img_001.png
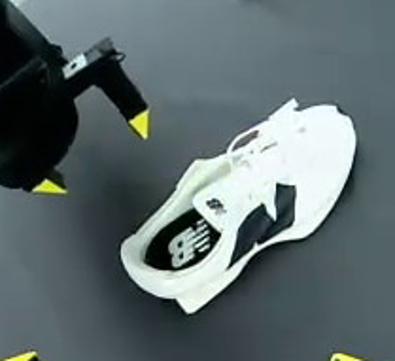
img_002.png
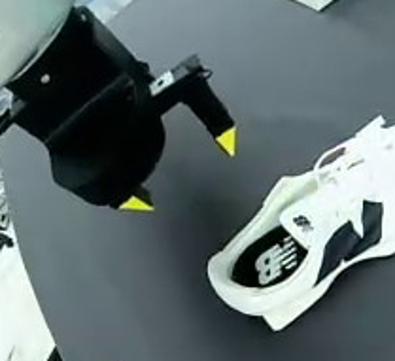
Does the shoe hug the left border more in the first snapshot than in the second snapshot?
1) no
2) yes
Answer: 2)
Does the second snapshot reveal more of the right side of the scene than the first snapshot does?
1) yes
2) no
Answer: 2)
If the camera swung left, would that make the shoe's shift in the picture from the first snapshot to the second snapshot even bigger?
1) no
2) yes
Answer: 2)
